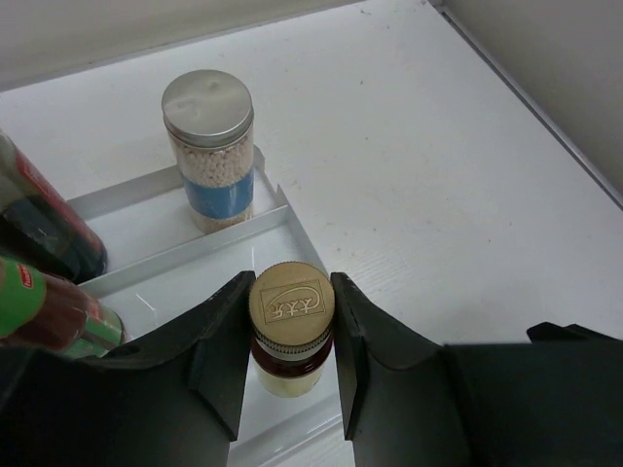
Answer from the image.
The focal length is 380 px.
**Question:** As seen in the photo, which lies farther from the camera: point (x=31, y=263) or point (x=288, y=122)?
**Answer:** Point (x=288, y=122)

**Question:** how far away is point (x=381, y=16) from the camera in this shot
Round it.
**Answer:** 54 centimeters

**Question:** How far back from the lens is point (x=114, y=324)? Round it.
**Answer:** 29 centimeters

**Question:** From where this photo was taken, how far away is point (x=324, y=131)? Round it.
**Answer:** 44 centimeters

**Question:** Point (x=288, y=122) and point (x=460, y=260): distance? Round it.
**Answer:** 24 centimeters

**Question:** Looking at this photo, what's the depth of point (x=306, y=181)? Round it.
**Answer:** 41 centimeters

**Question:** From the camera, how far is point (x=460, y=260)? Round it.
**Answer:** 39 centimeters

